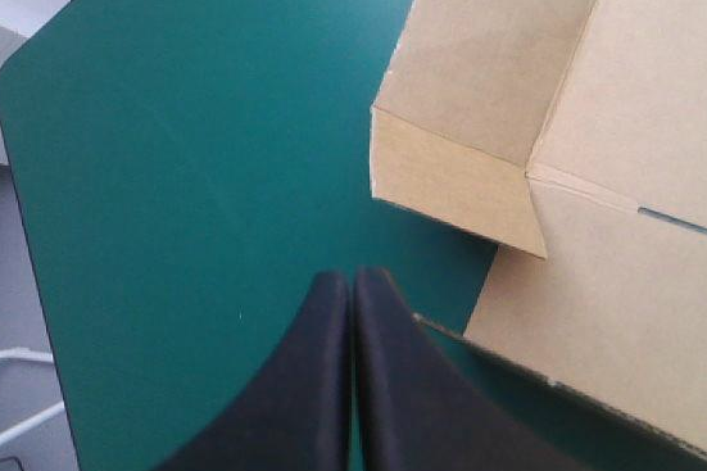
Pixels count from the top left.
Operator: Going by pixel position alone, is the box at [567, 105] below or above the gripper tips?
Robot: above
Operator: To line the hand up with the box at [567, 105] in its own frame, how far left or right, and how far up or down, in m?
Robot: 0.129 metres to the right; 0.033 metres down
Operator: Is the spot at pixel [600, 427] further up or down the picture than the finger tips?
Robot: down
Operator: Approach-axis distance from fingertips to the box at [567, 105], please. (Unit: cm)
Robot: 24.7 centimetres
